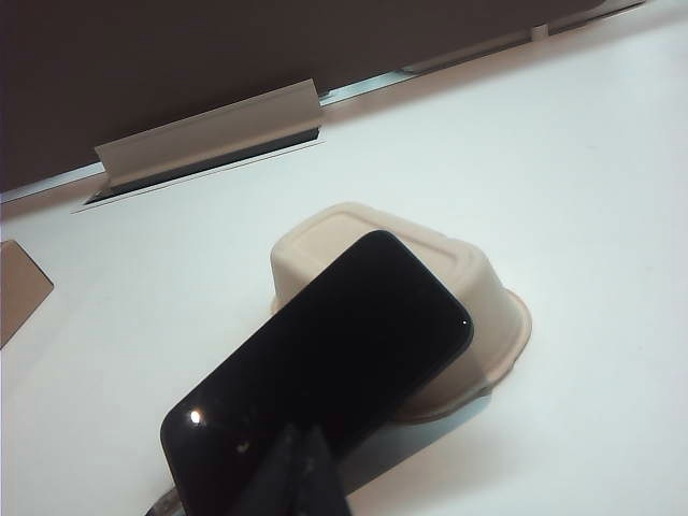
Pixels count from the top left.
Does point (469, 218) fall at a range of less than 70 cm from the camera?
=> yes
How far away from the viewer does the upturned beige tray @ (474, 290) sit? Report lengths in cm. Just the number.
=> 25.5
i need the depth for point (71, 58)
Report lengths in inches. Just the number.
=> 28.2
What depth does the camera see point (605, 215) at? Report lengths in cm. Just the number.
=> 34.0
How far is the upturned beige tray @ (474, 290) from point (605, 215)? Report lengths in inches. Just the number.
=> 5.9
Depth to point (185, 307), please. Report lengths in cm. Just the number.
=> 41.4
